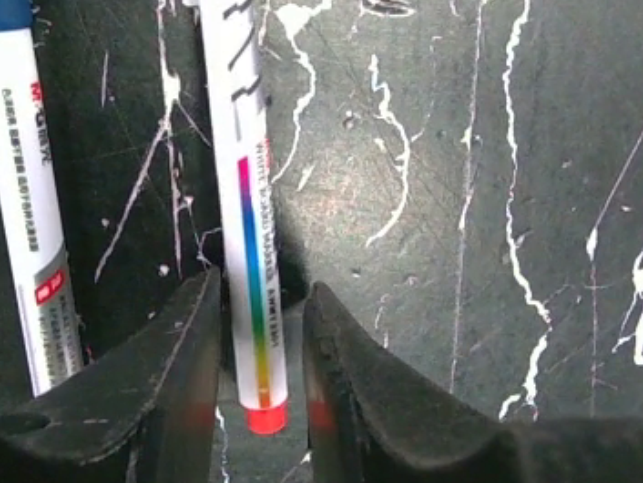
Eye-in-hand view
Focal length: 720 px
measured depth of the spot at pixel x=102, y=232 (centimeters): 14.1
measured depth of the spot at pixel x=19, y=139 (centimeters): 12.1
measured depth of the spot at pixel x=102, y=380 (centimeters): 9.0
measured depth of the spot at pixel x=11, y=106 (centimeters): 11.9
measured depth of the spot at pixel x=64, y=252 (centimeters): 13.5
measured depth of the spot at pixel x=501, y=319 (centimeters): 17.2
